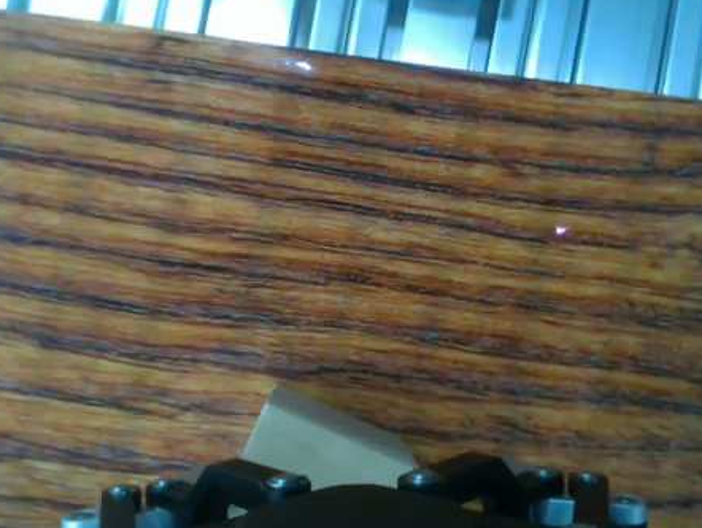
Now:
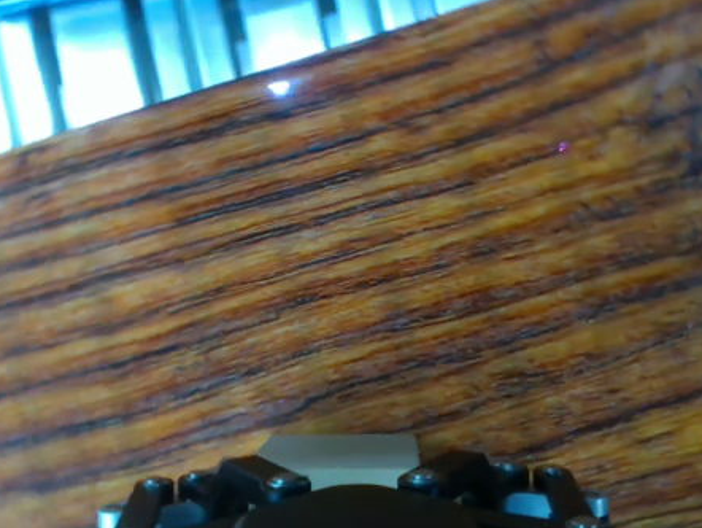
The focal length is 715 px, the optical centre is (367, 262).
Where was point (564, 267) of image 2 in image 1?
[591, 350]
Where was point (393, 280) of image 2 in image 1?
[440, 296]
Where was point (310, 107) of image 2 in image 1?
[433, 113]
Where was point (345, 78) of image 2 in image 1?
[474, 102]
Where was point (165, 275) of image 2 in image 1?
[243, 203]
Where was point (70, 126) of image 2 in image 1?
[209, 31]
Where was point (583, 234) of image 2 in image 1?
[619, 328]
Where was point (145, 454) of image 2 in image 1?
[155, 352]
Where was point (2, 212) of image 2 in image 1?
[119, 80]
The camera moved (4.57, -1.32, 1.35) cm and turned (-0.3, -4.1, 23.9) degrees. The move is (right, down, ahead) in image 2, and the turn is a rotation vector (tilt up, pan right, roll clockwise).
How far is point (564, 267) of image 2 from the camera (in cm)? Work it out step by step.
Same point in image 1: (591, 350)
Lens distortion: small
With the camera's turn undone = (591, 350) rotated by (0.3, 4.1, -23.9) degrees = (663, 237)
Shift in x = 663 - 564 = 99 px
Pixels from centre = 663 - 367 = 296 px
Depth = (focal length · move right - pixels from centre · move ahead) / shift = (715 · 4.57 - 296 · 1.35) / 99 = (3267.55 - 399.6) / 99 = 2867.95 / 99 = 29.0 cm
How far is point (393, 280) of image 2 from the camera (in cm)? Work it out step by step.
Same point in image 1: (440, 296)
Lens distortion: small
With the camera's turn undone = (440, 296) rotated by (0.3, 4.1, -23.9) degrees = (498, 249)
Shift in x = 498 - 393 = 105 px
Pixels from centre = 498 - 367 = 131 px
Depth = (focal length · move right - pixels from centre · move ahead) / shift = (715 · 4.57 - 131 · 1.35) / 105 = (3267.55 - 176.85) / 105 = 3090.7 / 105 = 29.4 cm
